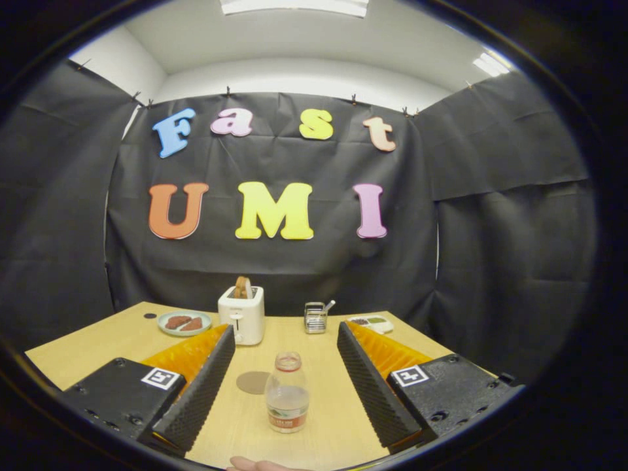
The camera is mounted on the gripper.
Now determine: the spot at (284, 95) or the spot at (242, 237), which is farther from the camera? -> the spot at (284, 95)
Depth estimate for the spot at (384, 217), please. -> 104.4 cm
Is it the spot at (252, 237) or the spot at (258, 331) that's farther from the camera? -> the spot at (252, 237)
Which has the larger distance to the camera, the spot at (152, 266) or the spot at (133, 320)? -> the spot at (152, 266)
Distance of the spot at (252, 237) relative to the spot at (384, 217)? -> 65.5 cm
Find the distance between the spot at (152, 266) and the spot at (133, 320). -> 35.6 cm
